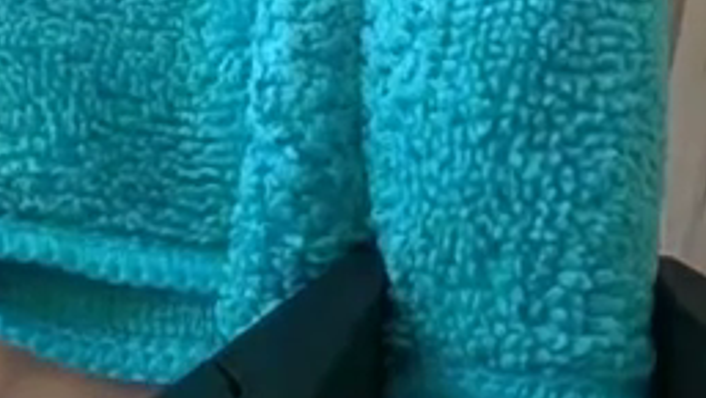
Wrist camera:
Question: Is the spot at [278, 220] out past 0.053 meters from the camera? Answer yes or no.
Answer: yes

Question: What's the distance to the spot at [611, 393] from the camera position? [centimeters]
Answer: 9.6 centimeters from the camera.

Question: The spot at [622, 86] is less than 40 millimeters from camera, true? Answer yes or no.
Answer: no

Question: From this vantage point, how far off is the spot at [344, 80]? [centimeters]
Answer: It's about 11.2 centimeters away.

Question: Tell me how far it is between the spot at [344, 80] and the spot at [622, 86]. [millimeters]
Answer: Approximately 34 millimeters.

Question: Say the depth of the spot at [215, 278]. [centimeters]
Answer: 11.6 centimeters or so.

